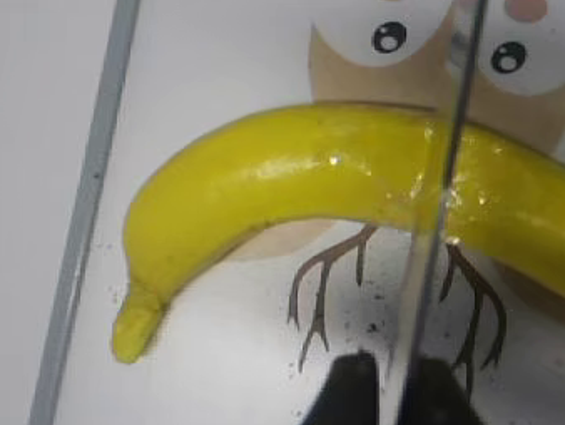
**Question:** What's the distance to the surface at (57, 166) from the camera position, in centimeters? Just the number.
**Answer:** 28.3

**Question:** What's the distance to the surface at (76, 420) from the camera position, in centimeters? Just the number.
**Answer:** 27.4

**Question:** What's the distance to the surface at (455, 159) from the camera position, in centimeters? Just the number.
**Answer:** 22.0

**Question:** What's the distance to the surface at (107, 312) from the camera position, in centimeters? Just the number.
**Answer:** 27.3

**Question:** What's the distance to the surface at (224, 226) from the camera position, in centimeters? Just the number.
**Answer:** 23.8

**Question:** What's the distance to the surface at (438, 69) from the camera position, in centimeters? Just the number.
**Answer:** 25.3

